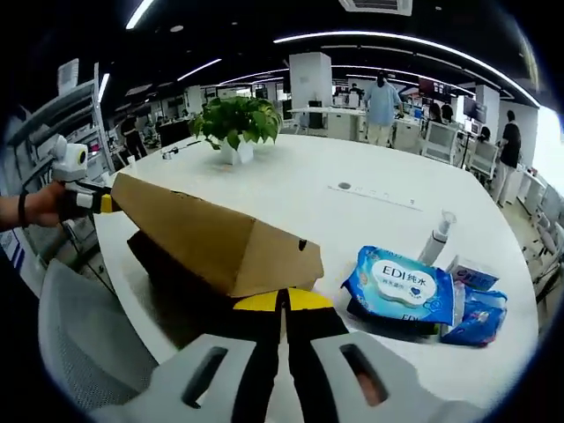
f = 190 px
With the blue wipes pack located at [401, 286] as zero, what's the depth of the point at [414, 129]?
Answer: My estimate is 186.2 centimeters.
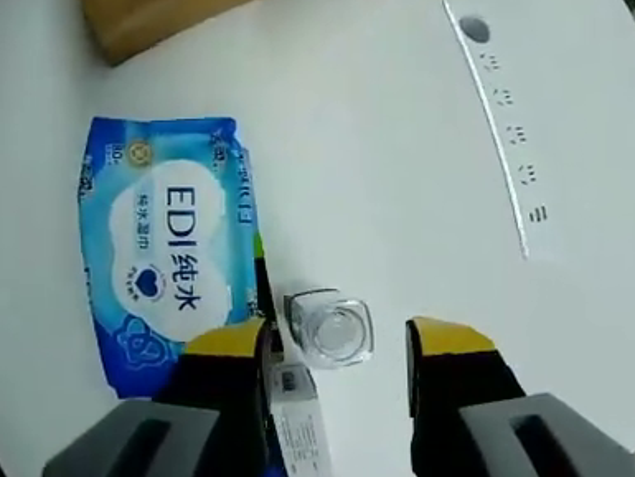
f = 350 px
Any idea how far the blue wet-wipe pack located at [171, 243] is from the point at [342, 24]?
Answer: Straight line: 23.9 centimeters.
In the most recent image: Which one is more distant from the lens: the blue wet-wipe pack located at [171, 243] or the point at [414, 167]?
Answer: The point at [414, 167].
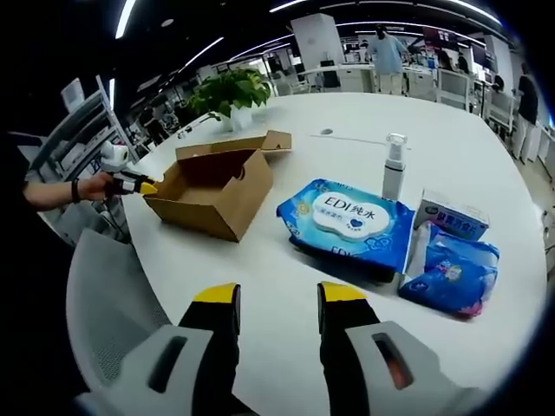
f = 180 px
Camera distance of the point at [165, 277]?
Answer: 28.7 centimeters.
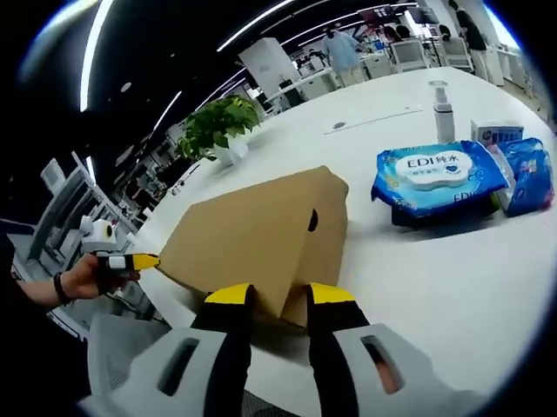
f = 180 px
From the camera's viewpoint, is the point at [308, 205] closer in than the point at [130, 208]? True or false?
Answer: true
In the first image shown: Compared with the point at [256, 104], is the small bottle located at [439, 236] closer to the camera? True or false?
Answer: true
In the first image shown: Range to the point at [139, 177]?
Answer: Its depth is about 80.9 centimeters.
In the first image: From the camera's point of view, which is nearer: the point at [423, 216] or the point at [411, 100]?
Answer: The point at [423, 216], it seems.
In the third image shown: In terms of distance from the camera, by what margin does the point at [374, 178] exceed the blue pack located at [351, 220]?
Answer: 10.2 centimeters, approximately.
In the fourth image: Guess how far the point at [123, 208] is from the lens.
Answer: 397.3 centimeters, roughly.
